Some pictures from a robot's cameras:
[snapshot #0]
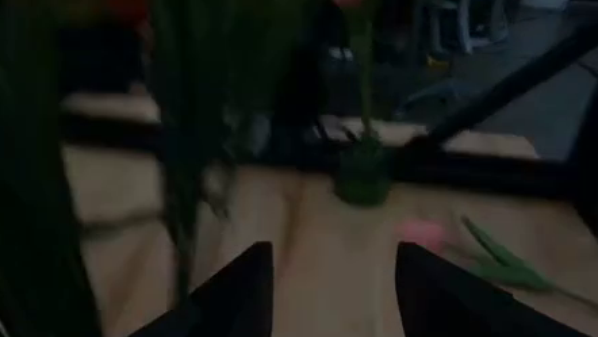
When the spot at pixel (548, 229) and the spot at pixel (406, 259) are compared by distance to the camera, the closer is the spot at pixel (406, 259).
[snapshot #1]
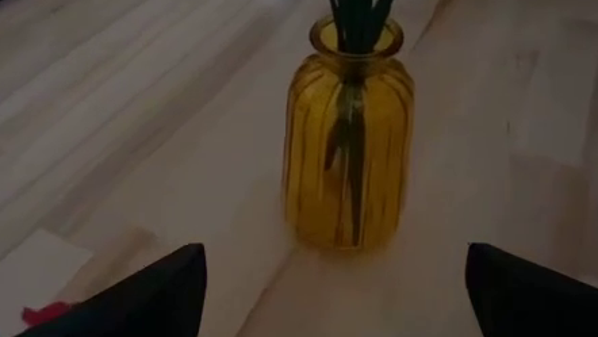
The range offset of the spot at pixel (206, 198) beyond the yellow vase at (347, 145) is 0.070 m.
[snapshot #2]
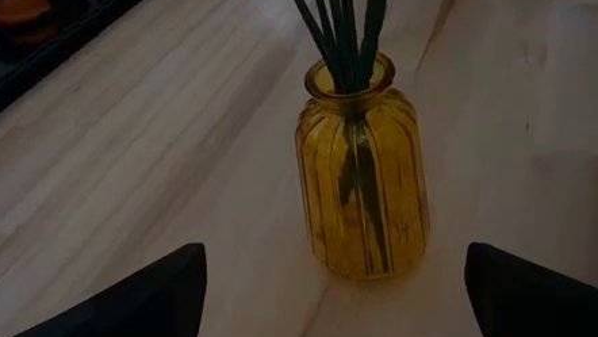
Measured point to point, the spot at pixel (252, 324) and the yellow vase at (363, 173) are 0.103 m apart.
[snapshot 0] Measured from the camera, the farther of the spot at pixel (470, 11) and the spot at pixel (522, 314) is the spot at pixel (470, 11).
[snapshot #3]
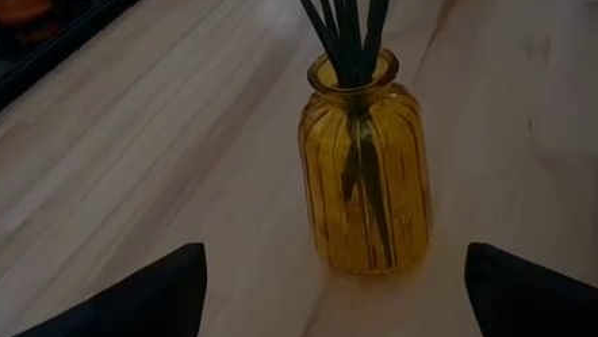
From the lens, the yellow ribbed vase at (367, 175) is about 0.196 m away.
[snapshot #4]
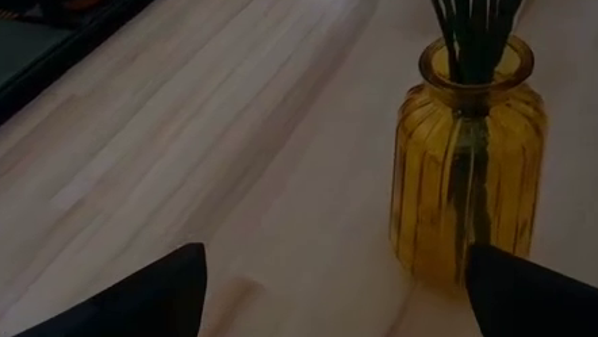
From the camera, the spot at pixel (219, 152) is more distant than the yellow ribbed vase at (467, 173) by 0.150 m.
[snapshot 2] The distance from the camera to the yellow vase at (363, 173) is 0.195 m.
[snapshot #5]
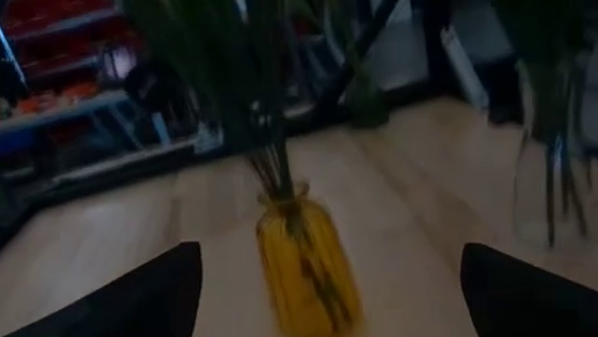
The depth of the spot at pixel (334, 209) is 0.496 m.
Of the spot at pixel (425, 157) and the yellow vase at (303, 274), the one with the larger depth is the spot at pixel (425, 157).
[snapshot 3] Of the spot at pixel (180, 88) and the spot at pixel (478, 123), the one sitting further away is the spot at pixel (180, 88).
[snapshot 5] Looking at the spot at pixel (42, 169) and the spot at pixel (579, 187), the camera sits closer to the spot at pixel (579, 187).
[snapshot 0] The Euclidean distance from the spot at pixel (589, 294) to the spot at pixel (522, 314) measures 0.417 m.
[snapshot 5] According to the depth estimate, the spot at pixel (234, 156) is 0.744 m from the camera.
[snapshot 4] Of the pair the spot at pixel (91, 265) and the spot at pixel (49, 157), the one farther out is the spot at pixel (49, 157).
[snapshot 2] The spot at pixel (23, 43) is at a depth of 2.550 m.
